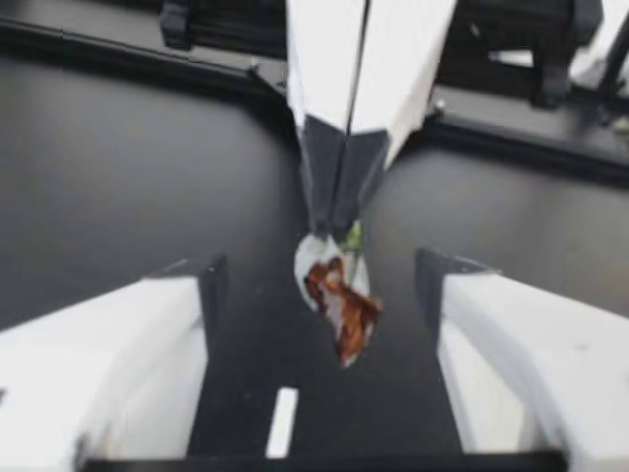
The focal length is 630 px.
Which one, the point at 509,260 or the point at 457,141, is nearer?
the point at 509,260

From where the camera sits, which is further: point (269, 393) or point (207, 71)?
point (207, 71)

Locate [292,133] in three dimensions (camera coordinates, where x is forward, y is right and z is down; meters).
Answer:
(0.585, -0.039, -0.093)

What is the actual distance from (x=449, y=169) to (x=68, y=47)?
15.36 inches

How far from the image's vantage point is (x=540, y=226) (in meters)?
0.55

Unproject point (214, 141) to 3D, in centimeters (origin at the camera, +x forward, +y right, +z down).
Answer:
(55.1, -10.5, -8.0)

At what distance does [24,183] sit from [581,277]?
0.43 metres

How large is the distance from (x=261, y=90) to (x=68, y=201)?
0.768 ft

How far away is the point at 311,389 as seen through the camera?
373mm

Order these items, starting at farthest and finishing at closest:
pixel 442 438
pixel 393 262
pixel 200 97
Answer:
1. pixel 200 97
2. pixel 393 262
3. pixel 442 438

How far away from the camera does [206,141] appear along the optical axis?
54.8 centimetres

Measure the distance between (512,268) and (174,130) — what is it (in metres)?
0.31

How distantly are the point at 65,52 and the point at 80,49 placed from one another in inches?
0.61

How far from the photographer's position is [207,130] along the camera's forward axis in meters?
0.56

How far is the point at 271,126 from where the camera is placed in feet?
1.93

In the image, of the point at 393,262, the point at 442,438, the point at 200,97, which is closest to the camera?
the point at 442,438

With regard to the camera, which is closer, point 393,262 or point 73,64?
point 393,262

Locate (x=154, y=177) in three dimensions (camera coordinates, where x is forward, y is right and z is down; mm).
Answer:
(497, -142, -44)

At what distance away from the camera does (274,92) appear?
1.985 ft

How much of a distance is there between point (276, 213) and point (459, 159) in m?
0.21

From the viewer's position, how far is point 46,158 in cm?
49.0

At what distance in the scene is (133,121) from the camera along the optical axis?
55.1 centimetres

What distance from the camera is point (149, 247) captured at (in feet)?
1.43
